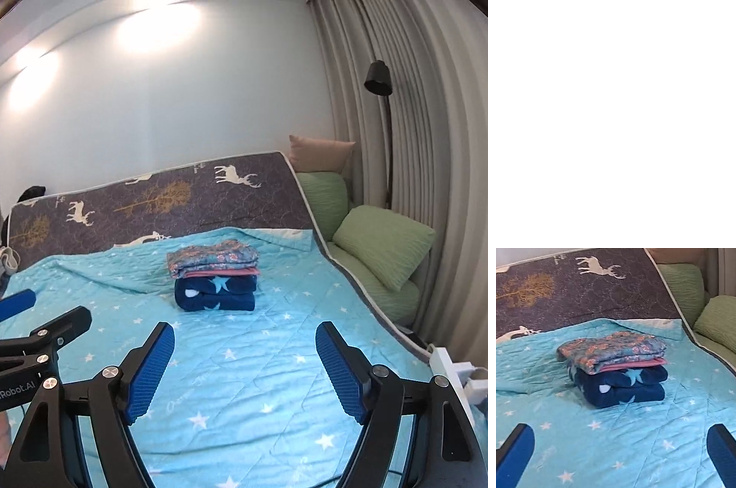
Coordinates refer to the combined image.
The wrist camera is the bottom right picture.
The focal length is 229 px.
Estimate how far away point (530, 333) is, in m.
0.911
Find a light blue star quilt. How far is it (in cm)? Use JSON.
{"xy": [629, 483], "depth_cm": 33.0}
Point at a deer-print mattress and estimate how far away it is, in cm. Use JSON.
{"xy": [540, 294], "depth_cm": 104.6}
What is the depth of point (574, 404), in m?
0.534
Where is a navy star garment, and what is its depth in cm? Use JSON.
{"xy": [626, 389], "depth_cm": 52.5}
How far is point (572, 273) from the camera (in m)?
1.128
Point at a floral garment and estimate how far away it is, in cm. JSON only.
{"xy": [612, 352], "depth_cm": 49.7}
